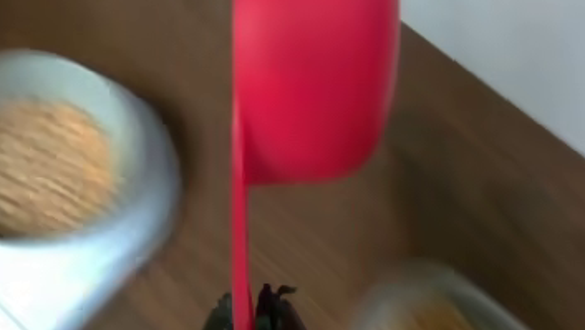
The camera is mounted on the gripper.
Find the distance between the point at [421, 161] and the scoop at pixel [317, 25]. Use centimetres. 38.4
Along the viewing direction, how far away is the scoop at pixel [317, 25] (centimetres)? 8.9
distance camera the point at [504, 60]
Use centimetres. 48.2
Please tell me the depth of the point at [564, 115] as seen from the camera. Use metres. 0.487
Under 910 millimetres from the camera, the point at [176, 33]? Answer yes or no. Yes
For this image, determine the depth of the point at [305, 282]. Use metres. 0.392
